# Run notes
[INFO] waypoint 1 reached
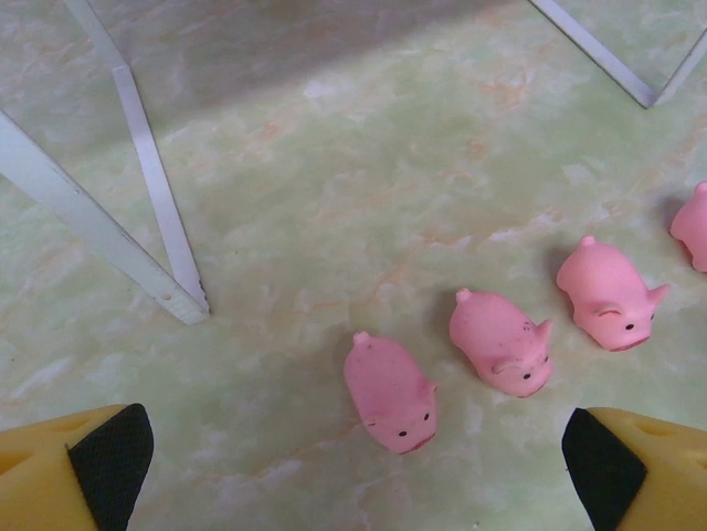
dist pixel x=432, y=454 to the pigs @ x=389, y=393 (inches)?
Estimated: 1.5 inches.
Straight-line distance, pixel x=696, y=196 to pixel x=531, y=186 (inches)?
About 2.9 inches, straight-line.
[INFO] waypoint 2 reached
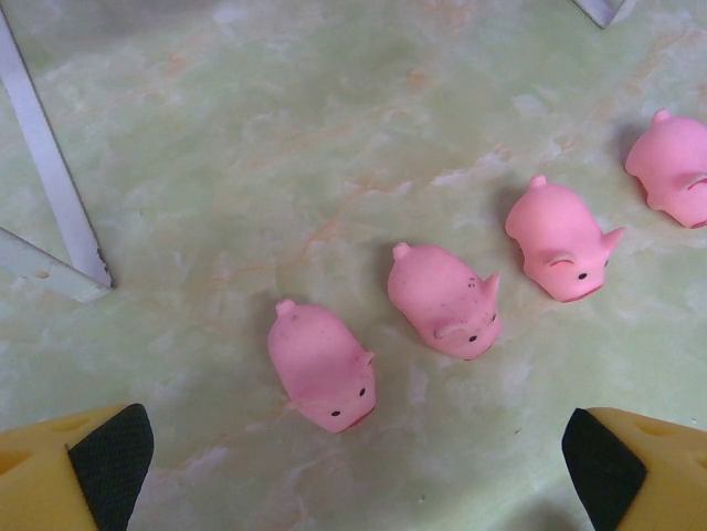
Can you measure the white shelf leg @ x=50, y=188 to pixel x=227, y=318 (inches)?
Around 4.1 inches, point to point.
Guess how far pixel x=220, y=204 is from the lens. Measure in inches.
Its depth is about 7.6 inches.
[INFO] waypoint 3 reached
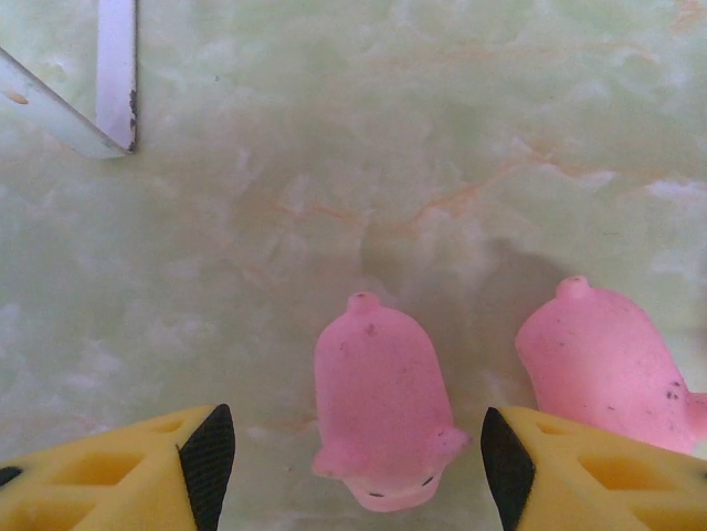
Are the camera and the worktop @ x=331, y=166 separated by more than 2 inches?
Yes
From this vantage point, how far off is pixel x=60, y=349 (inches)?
4.8 inches.
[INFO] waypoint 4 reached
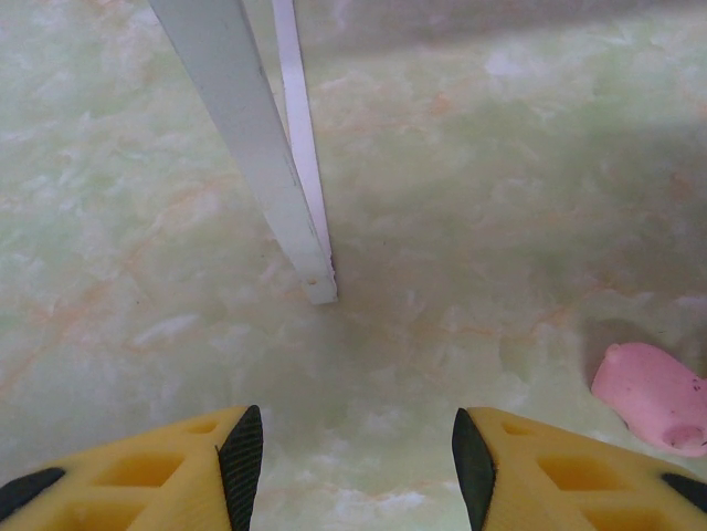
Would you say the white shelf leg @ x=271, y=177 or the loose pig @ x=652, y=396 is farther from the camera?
The loose pig is deeper.
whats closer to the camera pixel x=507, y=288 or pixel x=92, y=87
Pixel x=507, y=288, I think.
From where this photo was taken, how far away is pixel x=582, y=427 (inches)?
Estimated at 6.9 inches.
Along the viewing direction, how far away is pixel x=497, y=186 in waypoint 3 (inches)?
4.9 inches or so.
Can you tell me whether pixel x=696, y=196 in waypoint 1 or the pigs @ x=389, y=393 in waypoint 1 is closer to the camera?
The pigs @ x=389, y=393 in waypoint 1.
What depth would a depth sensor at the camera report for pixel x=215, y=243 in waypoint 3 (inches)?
I'd estimate 4.9 inches.
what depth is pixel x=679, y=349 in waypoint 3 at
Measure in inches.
The camera is 4.5 inches from pixel x=679, y=349 in waypoint 3.
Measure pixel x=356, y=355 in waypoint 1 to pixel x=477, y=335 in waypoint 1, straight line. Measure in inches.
Approximately 2.0 inches.
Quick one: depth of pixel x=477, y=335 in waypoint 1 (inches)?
Somewhere near 6.9 inches.
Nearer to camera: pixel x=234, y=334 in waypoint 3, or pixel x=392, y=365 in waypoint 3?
Going with pixel x=392, y=365 in waypoint 3.
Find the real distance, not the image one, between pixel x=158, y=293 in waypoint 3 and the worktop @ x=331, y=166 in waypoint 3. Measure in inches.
2.4 inches or so.
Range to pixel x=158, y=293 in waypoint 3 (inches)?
4.8 inches.
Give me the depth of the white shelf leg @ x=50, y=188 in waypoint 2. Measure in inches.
That's 7.7 inches.
